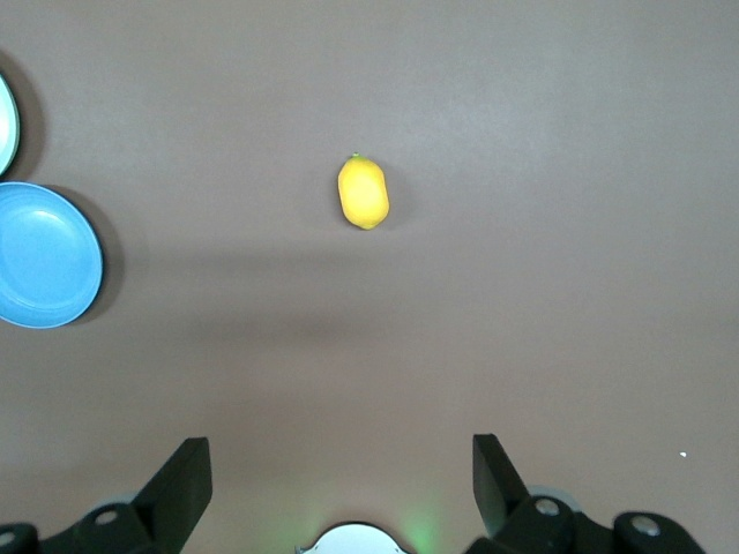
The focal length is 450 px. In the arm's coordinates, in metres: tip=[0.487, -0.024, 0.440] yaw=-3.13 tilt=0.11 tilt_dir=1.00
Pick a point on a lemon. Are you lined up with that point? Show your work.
Lemon: at (363, 193)
Spot straight below the gripper: (380, 255)
Gap right in the image: about -0.018 m
Gap up in the image: about 0.082 m
Image right, in the arm's axes = (cos(yaw), sin(yaw)) = (cos(-3.13), sin(-3.13)) = (-1.000, -0.012)
Image up, in the arm's axes = (-sin(yaw), cos(yaw)) = (0.012, -1.000)
Move = gap right * image right + gap up * image up = -0.018 * (-1.000, -0.012) + 0.082 * (0.012, -1.000) = (0.019, -0.082) m
Target = tip + move = (0.487, -0.024) + (0.019, -0.082) = (0.506, -0.106) m
Distance to move = sqrt(0.019^2 + (-0.082)^2) = 0.084 m
Lined up (within 0.02 m)? 0.084 >= 0.02, so no
